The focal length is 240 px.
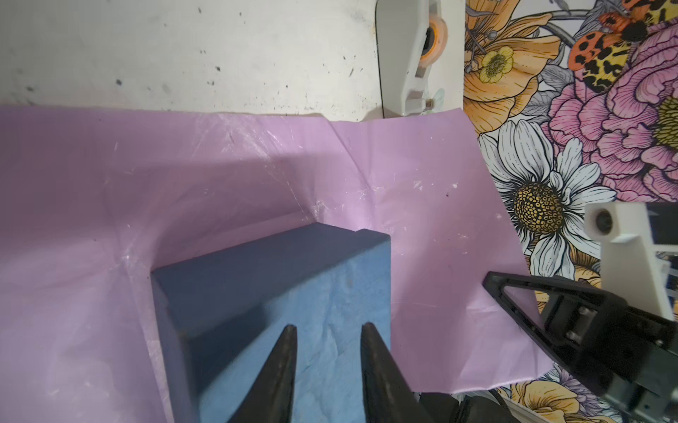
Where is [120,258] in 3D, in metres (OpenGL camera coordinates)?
(-0.108, -0.026, -0.122)

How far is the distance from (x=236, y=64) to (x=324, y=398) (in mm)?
199

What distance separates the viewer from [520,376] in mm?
209

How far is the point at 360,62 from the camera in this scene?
244 millimetres

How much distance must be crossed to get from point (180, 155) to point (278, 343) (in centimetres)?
11.3

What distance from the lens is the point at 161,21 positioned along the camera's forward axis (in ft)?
0.41

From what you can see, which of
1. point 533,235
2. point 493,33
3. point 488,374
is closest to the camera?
point 488,374

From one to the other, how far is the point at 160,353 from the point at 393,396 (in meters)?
0.14

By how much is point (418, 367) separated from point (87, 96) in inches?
11.95

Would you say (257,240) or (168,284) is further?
(257,240)

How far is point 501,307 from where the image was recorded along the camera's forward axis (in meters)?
0.22

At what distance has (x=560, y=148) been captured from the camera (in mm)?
454

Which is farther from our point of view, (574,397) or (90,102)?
(574,397)

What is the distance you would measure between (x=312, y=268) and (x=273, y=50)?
14.8cm

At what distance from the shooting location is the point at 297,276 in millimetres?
116

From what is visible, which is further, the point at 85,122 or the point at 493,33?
the point at 493,33

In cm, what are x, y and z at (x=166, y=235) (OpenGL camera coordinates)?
(-9.3, -1.7, -13.5)

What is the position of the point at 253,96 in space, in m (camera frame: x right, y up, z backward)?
(-0.054, 0.070, -0.166)

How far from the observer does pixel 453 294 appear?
0.23 m

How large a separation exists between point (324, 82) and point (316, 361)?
198mm

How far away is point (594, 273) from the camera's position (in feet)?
1.51

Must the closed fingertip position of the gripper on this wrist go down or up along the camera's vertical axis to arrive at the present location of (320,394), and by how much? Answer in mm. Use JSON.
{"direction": "down", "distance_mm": 49}

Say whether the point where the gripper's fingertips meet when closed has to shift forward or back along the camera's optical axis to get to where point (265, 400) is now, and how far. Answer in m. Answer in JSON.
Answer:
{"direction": "back", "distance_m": 0.033}

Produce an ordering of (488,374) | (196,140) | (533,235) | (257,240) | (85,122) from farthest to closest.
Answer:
(533,235), (488,374), (257,240), (196,140), (85,122)

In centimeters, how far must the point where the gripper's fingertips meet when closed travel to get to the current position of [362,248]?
6.2

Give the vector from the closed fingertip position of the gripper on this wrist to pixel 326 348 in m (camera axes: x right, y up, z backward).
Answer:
(-0.002, -0.024, -0.037)

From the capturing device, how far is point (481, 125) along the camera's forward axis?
532 millimetres
